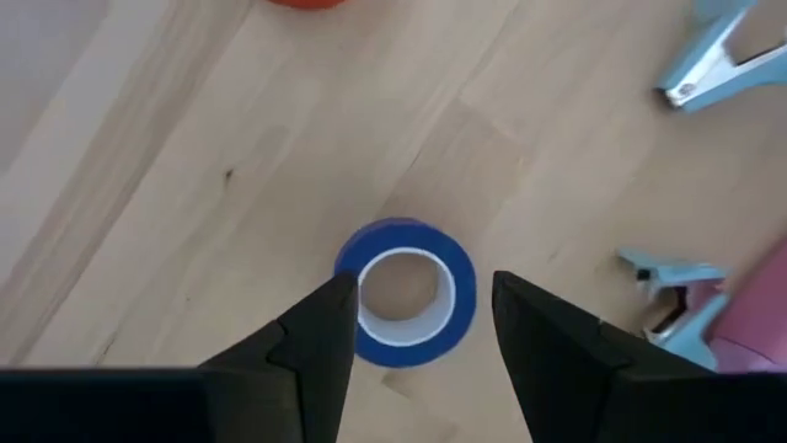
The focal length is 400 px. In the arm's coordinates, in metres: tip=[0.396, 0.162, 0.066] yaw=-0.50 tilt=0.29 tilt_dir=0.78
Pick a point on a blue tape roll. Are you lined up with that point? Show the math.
Blue tape roll: at (407, 293)
Spot straight below the gripper: (406, 254)
Gap right in the image ≈ 0.004 m
Gap up in the image ≈ -0.023 m
Image right, in the arm's axes = (cos(yaw), sin(yaw)) = (cos(-0.50), sin(-0.50)) = (0.878, -0.479)
Image up, in the arm's axes = (-sin(yaw), cos(yaw)) = (0.479, 0.878)
Move = gap right · image right + gap up · image up = 0.004 · (0.878, -0.479) + (-0.023) · (0.479, 0.878) = (-0.008, -0.022) m
New position = tip + move = (0.396, 0.162) + (-0.008, -0.022) = (0.388, 0.140) m
Distance to move = √((-0.008)² + (-0.022)²) = 0.023 m
Lined up (within 0.02 m)? 0.023 ≥ 0.02, so no
